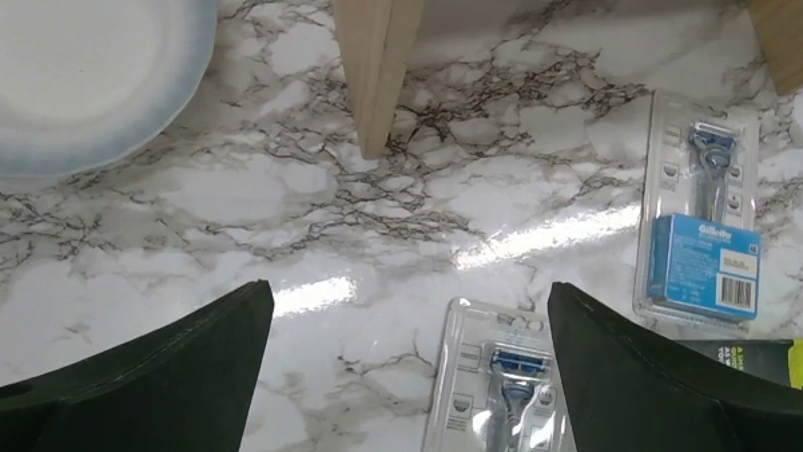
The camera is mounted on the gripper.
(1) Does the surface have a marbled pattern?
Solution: Yes, it does.
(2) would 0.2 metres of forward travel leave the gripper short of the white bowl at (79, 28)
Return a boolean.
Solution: True
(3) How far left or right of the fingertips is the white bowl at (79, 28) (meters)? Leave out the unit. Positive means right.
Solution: -0.240
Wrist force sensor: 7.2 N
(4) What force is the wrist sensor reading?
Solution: 7.2 N
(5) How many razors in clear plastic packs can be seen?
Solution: Two razors
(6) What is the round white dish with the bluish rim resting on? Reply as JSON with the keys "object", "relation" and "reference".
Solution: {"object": "round white dish", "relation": "on", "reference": "marbled surface"}
